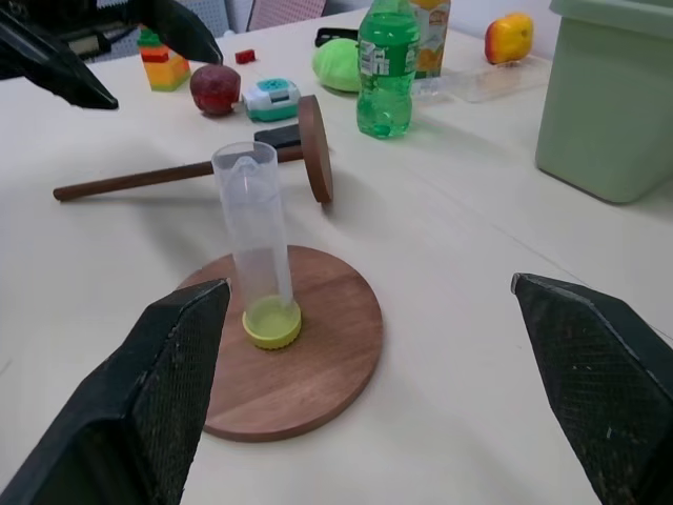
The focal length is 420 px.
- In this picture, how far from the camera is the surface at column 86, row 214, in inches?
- Around 14 in
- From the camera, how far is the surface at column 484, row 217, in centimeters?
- Around 35 cm
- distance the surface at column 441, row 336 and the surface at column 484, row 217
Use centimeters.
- Around 14 cm
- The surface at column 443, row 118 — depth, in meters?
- Around 0.49 m
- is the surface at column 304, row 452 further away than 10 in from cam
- No
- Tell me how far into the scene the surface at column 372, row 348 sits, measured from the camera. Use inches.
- Around 10 in
